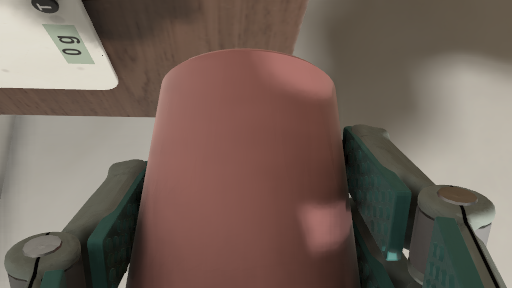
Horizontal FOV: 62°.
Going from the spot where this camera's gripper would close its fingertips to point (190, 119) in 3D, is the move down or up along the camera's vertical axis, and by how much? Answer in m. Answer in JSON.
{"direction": "up", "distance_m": 0.026}

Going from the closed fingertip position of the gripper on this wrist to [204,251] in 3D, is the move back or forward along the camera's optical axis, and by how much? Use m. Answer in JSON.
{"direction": "back", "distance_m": 0.035}

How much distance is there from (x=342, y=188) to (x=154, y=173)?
0.05 m

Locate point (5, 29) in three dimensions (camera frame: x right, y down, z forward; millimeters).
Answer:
(-196, -89, 334)

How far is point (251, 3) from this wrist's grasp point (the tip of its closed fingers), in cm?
24.5

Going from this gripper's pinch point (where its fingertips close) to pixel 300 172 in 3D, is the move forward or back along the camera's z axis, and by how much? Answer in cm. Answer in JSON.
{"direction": "back", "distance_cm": 2.5}

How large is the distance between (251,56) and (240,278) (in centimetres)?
5.6

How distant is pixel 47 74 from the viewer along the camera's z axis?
403mm

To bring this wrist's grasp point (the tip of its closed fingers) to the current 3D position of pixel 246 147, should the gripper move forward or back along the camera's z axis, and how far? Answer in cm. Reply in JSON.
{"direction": "back", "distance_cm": 2.6}

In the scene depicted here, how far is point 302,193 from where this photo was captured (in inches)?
4.00

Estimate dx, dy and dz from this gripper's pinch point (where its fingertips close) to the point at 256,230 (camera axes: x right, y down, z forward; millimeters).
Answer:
(3, -1, -34)

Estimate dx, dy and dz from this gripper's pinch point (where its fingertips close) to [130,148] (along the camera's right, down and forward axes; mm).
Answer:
(-219, -12, 626)

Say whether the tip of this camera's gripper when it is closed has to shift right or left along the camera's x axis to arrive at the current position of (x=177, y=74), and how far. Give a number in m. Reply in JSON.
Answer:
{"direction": "left", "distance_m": 0.019}

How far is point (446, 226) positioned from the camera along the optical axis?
8.0cm

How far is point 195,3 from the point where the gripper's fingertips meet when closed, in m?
0.25

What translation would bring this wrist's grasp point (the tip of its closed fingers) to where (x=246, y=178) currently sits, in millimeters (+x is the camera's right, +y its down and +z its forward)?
(1, -12, -30)

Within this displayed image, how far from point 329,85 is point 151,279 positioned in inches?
2.80

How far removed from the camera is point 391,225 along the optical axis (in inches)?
3.77

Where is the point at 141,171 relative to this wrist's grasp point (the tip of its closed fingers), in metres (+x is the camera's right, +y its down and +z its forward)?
(-0.033, -0.011, 0.003)

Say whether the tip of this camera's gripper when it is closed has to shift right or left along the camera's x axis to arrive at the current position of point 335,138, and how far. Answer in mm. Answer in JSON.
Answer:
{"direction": "right", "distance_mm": 25}
